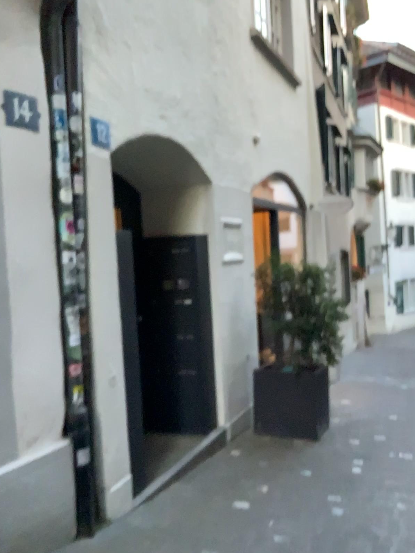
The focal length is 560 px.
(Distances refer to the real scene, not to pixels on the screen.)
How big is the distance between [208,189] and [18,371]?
8.62 feet

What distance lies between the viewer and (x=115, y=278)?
10.8ft

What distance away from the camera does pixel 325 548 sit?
285 cm

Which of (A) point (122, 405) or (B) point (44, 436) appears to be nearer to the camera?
(B) point (44, 436)

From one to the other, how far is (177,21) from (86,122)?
1.63 meters

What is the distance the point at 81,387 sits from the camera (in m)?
3.03

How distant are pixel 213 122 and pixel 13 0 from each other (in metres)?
2.39

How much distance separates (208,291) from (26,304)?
7.51 feet

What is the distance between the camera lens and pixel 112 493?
129 inches

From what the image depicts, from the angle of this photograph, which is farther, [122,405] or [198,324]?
[198,324]

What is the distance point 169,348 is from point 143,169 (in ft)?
4.89

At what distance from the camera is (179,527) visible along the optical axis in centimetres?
309

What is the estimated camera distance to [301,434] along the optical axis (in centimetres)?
497

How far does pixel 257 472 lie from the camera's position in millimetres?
4099

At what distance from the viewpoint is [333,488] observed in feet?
12.4

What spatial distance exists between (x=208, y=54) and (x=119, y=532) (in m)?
3.74

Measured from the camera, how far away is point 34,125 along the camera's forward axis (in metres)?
2.77

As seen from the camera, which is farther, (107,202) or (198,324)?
(198,324)

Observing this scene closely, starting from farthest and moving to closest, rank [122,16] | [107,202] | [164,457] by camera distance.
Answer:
[164,457]
[122,16]
[107,202]

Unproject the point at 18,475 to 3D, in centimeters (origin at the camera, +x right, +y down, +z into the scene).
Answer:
(-87, 92, 256)

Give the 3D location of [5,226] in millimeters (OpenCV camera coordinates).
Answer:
(-916, -228, 2552)

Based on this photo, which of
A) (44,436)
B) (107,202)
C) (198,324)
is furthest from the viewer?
(198,324)

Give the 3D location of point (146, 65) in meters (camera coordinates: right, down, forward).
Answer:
(-0.41, -1.41, 3.78)
